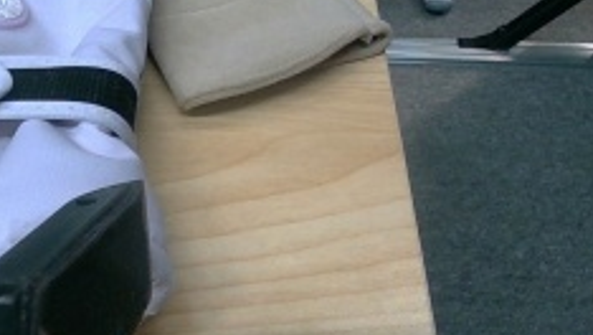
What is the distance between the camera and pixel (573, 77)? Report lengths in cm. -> ~124.9 centimetres
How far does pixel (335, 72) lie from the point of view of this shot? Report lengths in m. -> ~0.205 metres
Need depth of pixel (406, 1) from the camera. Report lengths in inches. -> ~58.9 inches
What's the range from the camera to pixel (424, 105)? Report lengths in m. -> ~1.180 metres
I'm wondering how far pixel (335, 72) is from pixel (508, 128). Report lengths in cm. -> ~101.2 centimetres
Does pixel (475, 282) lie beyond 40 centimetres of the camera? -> Yes
